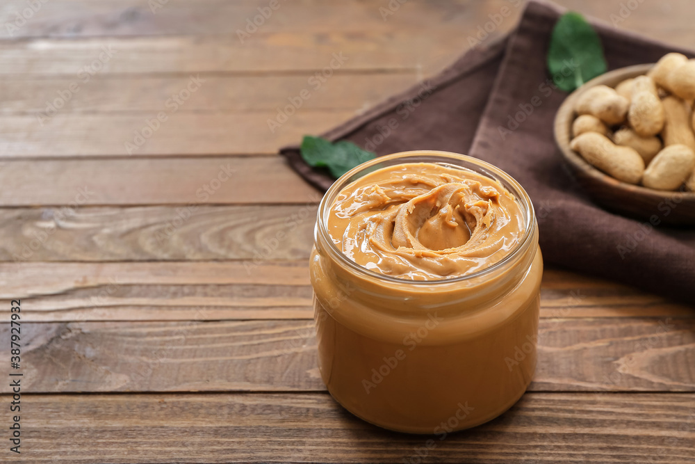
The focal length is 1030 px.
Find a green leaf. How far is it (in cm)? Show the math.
Position in the image: (575, 52)
Opposite edges: (574, 12), (575, 88)
Size in pixels = √((575 - 574)² + (88 - 12)²) = 76 px
True size ≈ 3.9 cm
Depth = focal length · true size / size in pixels = 1030 · 3.9 / 76 = 52.9 cm
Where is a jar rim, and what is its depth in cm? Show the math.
Position in the image: (418, 158)
Opposite edges: (318, 214), (533, 210)
Size in pixels = √((533 - 318)² + (214 - 210)²) = 215 px
True size ≈ 7.8 cm
Depth = focal length · true size / size in pixels = 1030 · 7.8 / 215 = 37.4 cm
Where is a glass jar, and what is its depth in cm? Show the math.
Position in the image: (427, 324)
Opposite edges: (318, 353), (537, 297)
Size in pixels = √((537 - 318)² + (353 - 297)²) = 226 px
True size ≈ 7.8 cm
Depth = focal length · true size / size in pixels = 1030 · 7.8 / 226 = 35.5 cm
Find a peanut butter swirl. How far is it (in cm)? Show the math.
Position in the image: (425, 221)
Opposite edges: (328, 220), (524, 221)
Size in pixels = √((524 - 328)² + (221 - 220)²) = 196 px
True size ≈ 7.0 cm
Depth = focal length · true size / size in pixels = 1030 · 7.0 / 196 = 36.8 cm
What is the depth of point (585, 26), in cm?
52.4
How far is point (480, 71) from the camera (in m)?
0.545
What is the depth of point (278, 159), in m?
0.503
